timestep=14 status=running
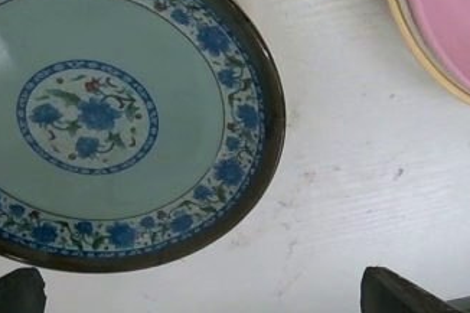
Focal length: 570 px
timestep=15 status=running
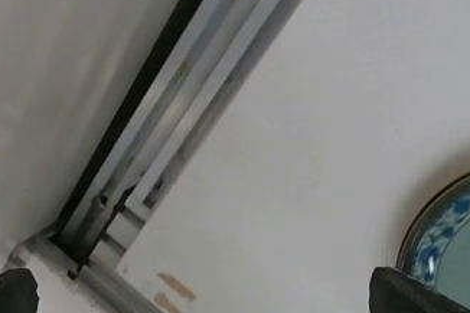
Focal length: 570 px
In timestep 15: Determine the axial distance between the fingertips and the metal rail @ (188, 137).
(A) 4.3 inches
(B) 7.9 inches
(B)
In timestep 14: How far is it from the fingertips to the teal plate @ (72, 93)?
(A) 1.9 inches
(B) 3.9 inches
(B)
